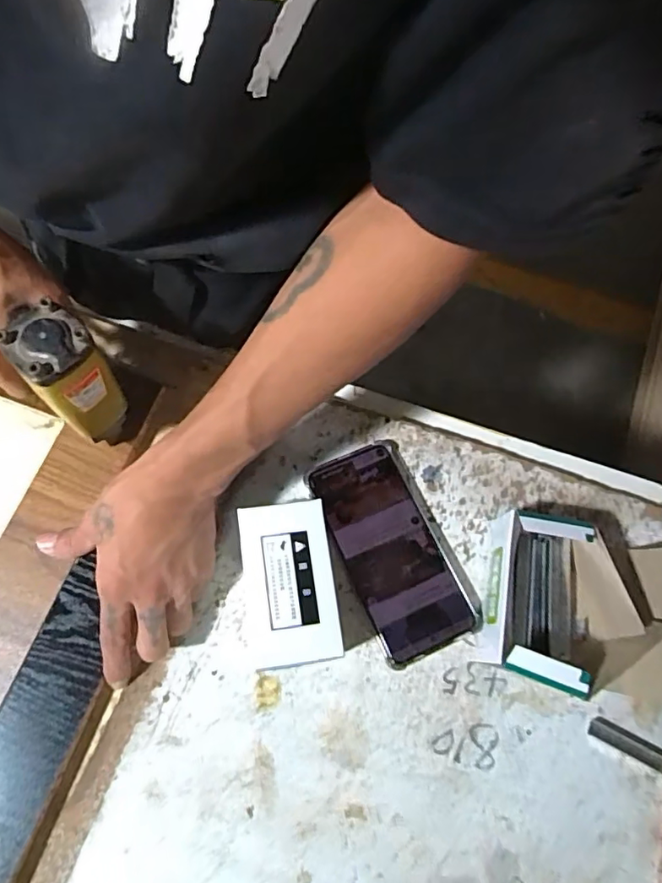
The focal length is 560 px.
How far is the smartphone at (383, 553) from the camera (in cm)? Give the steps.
Opposite edges: (345, 454), (441, 648)
Actual size parallel to the image plane ≈ 16.9 cm
Apparent size = √((441 - 345)² + (648 - 454)²) = 216 px
Depth = focal length · actual size / apparent size = 560 · 16.9 / 216 = 43.8 cm
